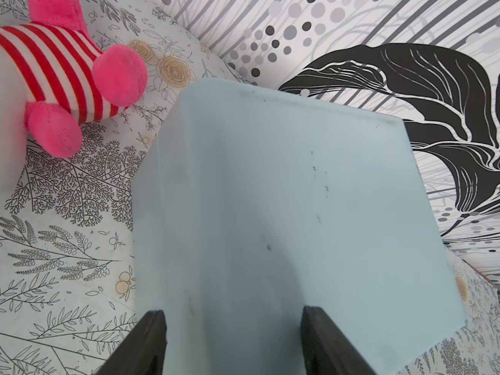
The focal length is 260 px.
<question>Tell me the sideways offset of the white plush toy near (49, 70) relative to the end effector. Report lengths in inches.</question>
<answer>Left: 4.8 in</answer>
<question>need to line up on the pale-blue drawer chest near (274, 201), how much each way
Report lengths in inches.</question>
<answer>Right: 0.8 in and up: 1.1 in</answer>
<question>In the approach direction, what's the distance between the fingertips and the pale-blue drawer chest near (274, 201), in inches?</question>
<answer>1.2 in</answer>
<question>By how much should the gripper move forward to bring its tips level with the white plush toy near (49, 70), in inches?</question>
<answer>4.9 in</answer>
